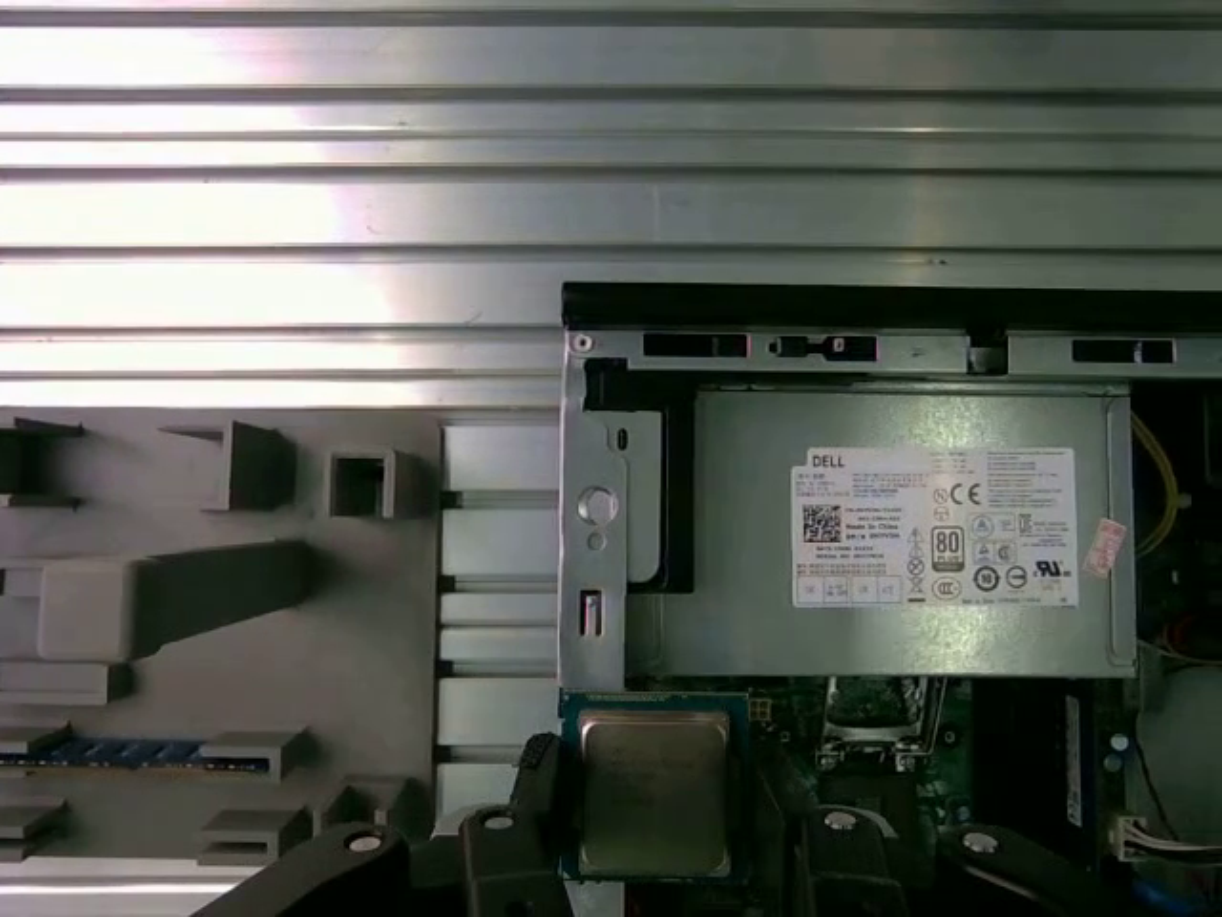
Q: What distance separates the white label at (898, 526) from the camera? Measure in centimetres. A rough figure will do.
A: 20cm.
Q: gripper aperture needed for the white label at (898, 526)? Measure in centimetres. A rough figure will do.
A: Something like 4cm.
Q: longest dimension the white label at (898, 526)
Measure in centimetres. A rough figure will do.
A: I'd guess 8cm.
